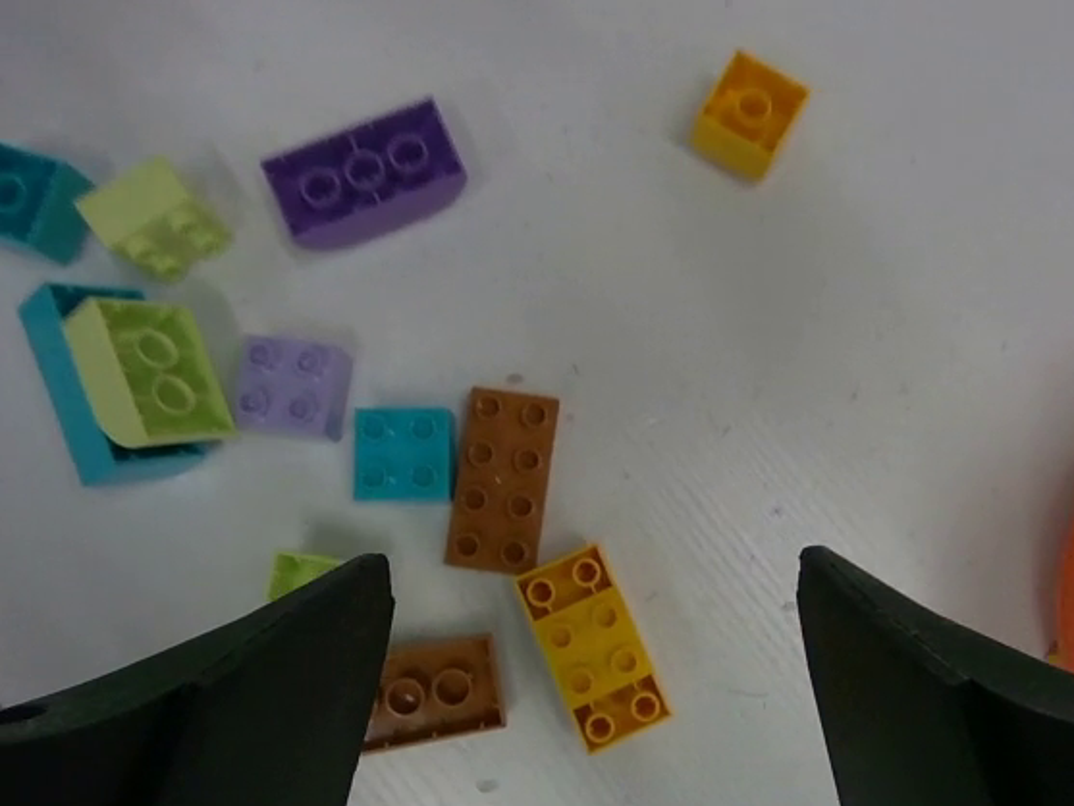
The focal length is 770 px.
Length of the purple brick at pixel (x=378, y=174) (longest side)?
Approximately 0.062m
